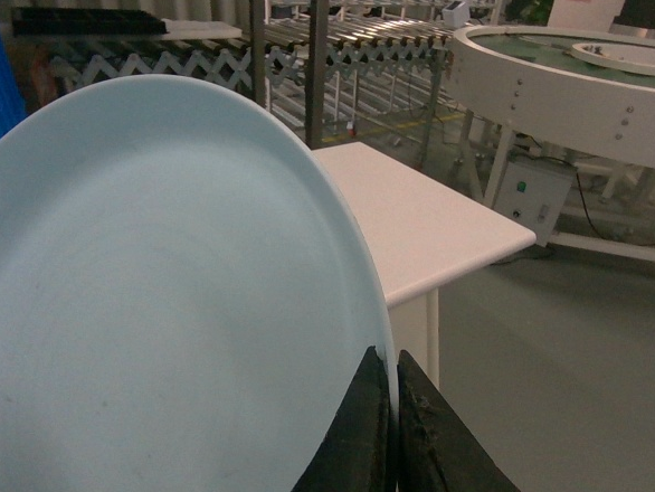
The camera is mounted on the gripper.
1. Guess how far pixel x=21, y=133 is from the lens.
14.4 centimetres
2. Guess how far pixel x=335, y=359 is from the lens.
10.4 centimetres
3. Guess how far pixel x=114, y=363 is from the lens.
13.7 centimetres
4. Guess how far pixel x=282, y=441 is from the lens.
10.6 centimetres
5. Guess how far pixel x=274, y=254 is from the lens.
12.4 centimetres
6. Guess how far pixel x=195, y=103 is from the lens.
12.9 centimetres
